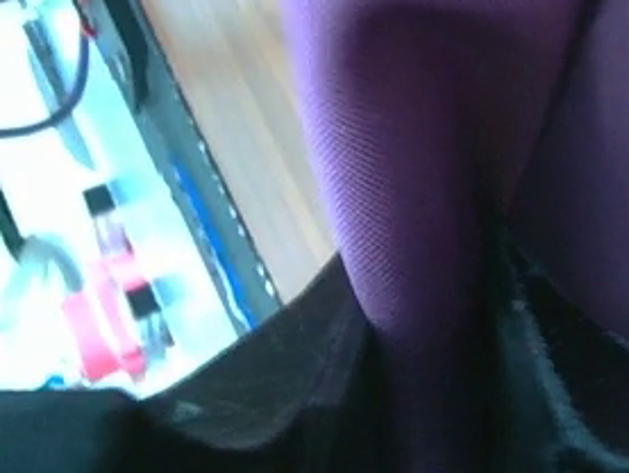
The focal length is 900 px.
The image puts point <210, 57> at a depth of 11.9 in.
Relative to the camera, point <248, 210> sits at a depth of 13.5 in.
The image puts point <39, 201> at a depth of 84.5 in.
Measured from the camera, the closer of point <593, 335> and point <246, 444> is point <246, 444>.
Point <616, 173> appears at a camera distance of 4.2 in.
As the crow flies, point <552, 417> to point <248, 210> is 10.6 in.
